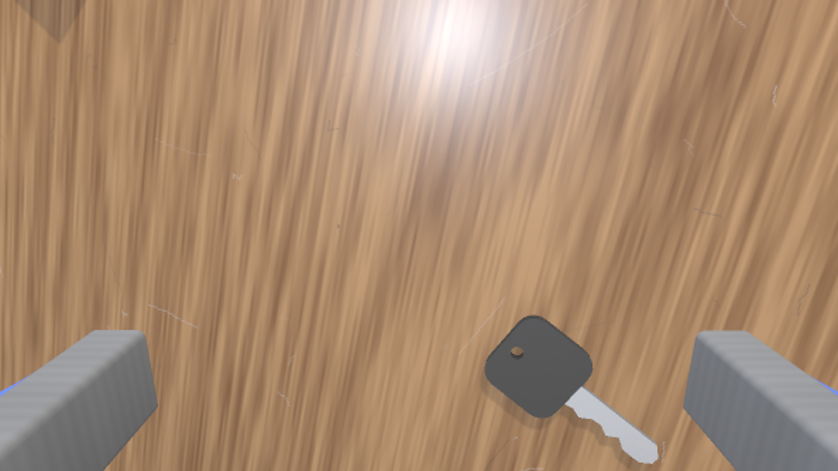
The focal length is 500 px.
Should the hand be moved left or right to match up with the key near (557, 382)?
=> Looks like right.
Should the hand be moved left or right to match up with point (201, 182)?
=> Looks like left.
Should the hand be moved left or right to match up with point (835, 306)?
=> Looks like right.
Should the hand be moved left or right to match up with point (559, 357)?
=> Looks like right.
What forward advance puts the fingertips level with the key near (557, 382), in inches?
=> Close to 1.7 inches.
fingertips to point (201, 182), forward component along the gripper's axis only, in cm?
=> It's 7.5 centimeters.
